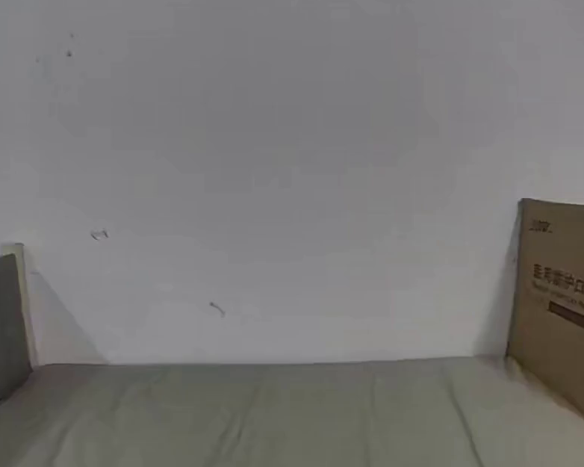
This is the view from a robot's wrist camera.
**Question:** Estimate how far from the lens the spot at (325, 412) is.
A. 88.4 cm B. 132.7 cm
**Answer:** A

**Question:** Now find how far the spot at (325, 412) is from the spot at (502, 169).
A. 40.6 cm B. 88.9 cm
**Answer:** B

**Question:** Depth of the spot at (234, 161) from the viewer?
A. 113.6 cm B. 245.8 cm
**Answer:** A

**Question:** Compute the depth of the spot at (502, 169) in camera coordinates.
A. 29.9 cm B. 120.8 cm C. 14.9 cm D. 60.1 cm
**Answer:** B

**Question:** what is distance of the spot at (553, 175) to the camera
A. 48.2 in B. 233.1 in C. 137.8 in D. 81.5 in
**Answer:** A

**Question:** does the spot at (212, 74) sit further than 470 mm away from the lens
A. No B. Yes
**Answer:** B

